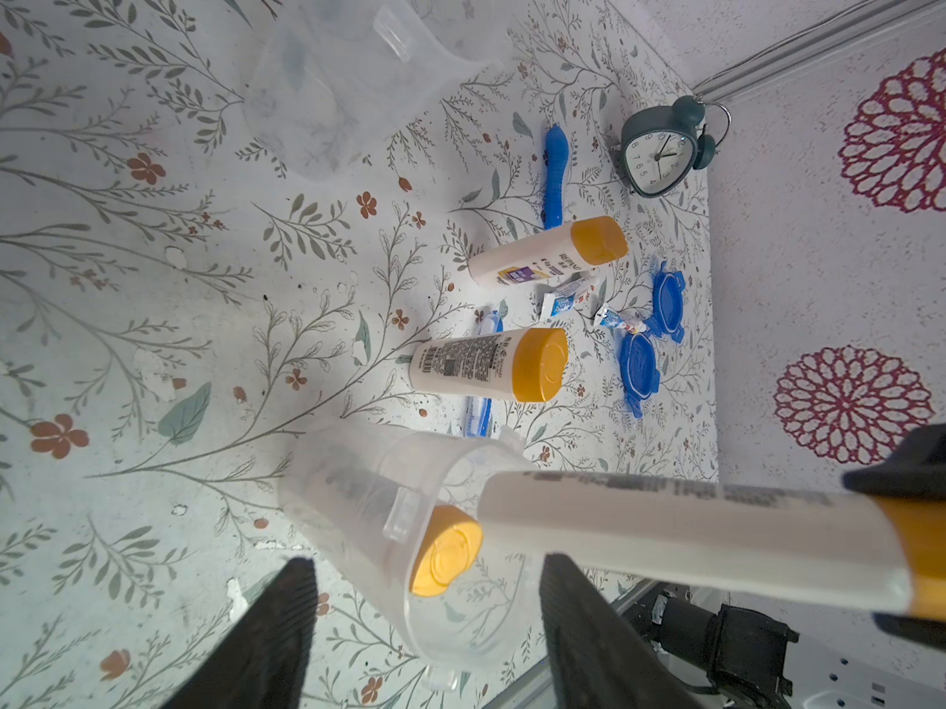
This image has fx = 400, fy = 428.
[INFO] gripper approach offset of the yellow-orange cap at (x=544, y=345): 5.0 in
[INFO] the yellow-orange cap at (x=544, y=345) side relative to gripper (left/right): right
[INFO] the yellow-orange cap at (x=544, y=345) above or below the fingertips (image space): above
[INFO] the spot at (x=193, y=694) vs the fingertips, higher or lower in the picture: lower
